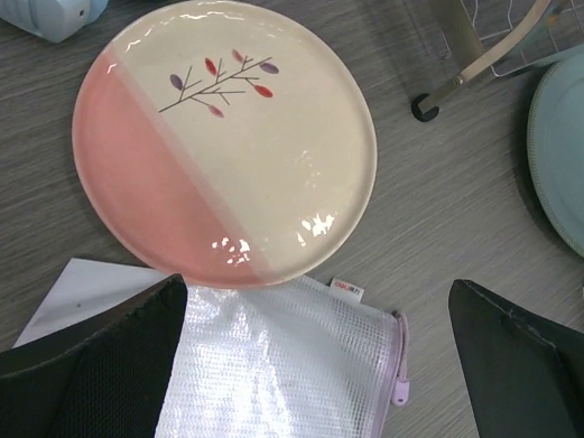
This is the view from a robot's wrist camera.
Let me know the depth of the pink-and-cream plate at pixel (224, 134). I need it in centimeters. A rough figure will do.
I'd say 32 centimeters.
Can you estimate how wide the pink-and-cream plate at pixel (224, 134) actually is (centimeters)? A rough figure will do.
21 centimeters
